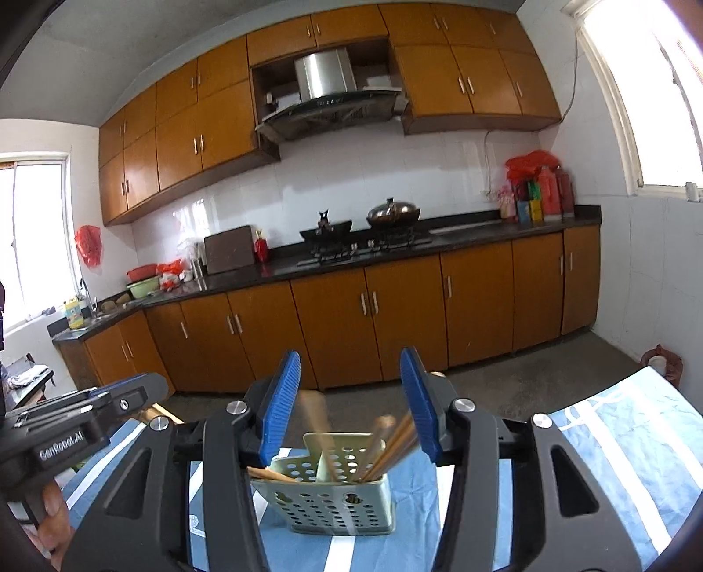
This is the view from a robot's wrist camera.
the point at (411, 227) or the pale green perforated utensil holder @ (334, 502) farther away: point at (411, 227)
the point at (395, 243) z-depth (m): 1.39
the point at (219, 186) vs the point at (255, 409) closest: point at (255, 409)
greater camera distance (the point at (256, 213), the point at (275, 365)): point at (256, 213)
